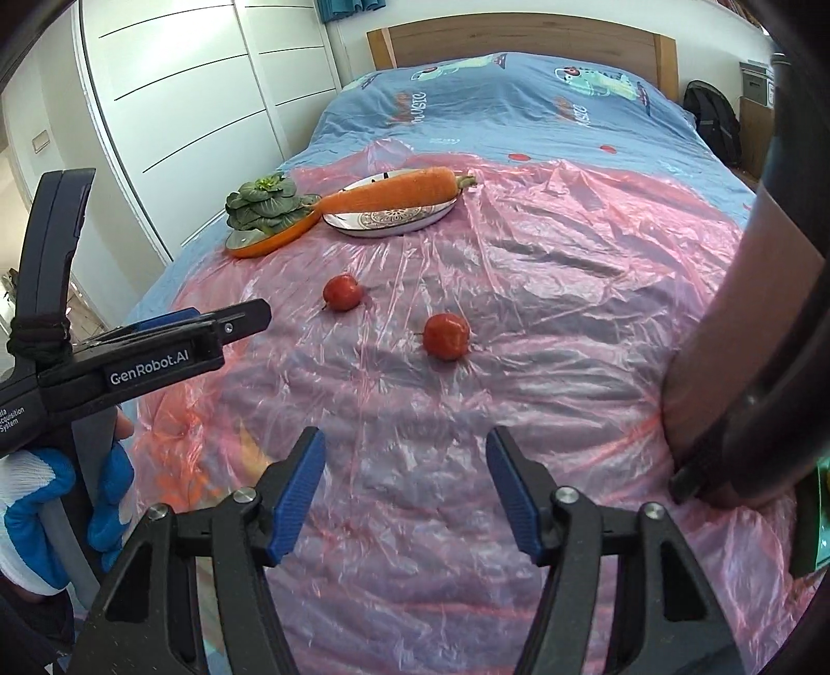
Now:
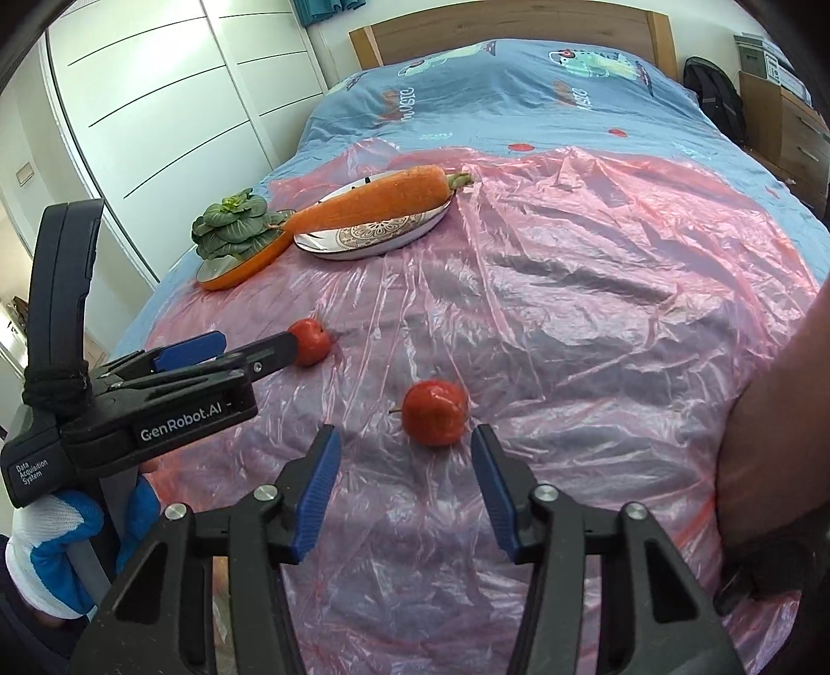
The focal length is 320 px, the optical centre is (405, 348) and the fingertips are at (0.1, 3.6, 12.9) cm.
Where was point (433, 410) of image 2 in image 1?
[446, 329]
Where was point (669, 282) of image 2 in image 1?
[625, 263]
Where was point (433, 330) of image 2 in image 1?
[444, 285]
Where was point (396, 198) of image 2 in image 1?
[414, 191]
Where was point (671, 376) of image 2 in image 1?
[619, 324]
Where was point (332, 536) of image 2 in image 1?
[368, 424]
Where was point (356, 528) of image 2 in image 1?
[387, 417]
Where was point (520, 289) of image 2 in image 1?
[509, 262]
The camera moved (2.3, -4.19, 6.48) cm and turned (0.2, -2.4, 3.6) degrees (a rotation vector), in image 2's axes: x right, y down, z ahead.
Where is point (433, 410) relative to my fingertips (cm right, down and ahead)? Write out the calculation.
Same point in image 1: (446, 329)
Lens distortion: small
With the camera's turn undone = (446, 329) rotated by (-0.2, 2.4, -3.6) degrees = (458, 327)
Parallax in y = 327 - 410 = -83 px
Pixels from centre = 327 - 348 = -21 px
Depth = (focal length × move down - pixels from centre × move ahead) / parallax = (320 × (-4.19) - (-21) × 6.48) / (-83) = (-1340.8 - (-136.08)) / (-83) = -1204.72 / (-83) = 14.5 cm
Right of the camera = (x - centre x) × depth / focal length = (433 - 405) × 14.5 / 320 = 1.3 cm
Down from the camera = (y - centre y) × depth / focal length = (410 - 348) × 14.5 / 320 = 2.8 cm
From the fingertips = (right, down, depth) - fingertips = (1.3, 2.8, 14.5) - (0.1, 3.6, 12.9) = (1.2, -0.8, 1.6) cm
Would closing now pinch that exact spot? no
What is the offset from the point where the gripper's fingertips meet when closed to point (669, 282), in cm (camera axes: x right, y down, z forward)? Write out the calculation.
Same point in image 1: (625, 263)
Lens distortion: too large to triangulate
Estimated depth ≈ 15.3 cm
Right of the camera ≈ 17.4 cm
Down from the camera ≈ -4.4 cm
From the fingertips = (right, down, depth) - fingertips = (17.4, -4.4, 15.3) - (0.1, 3.6, 12.9) = (17.3, -8.0, 2.4) cm
Would closing now pinch that exact spot? no
